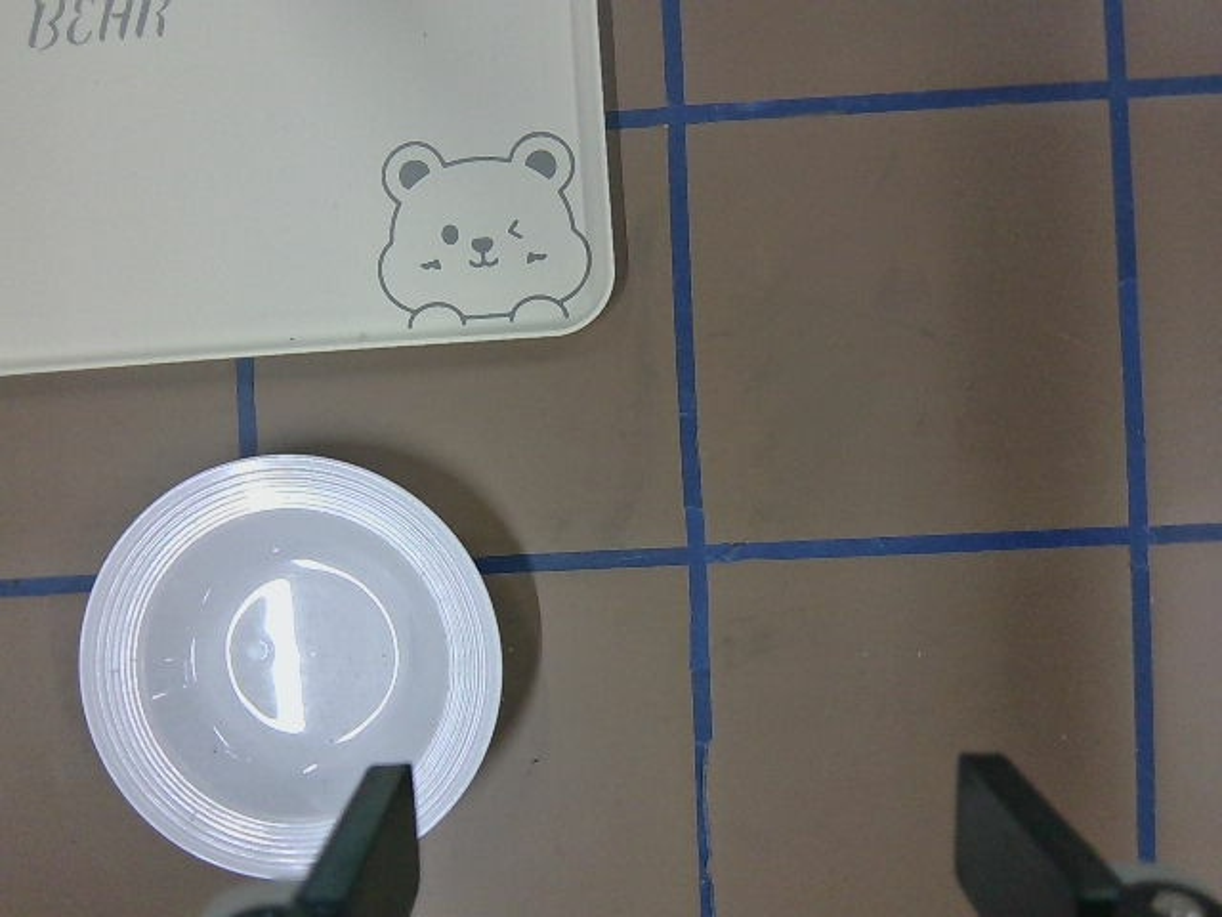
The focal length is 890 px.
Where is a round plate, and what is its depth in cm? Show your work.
Pixel: (291, 635)
Edges: (89, 728), (486, 594)
Apparent span = √((486 - 89)² + (728 - 594)²) = 419 px
Actual span ≈ 22.1 cm
Distance from the camera = focal length · actual span / apparent span = 890 · 22.1 / 419 = 46.9 cm
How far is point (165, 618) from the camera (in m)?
0.472
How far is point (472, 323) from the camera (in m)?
0.482
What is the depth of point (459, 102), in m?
0.480
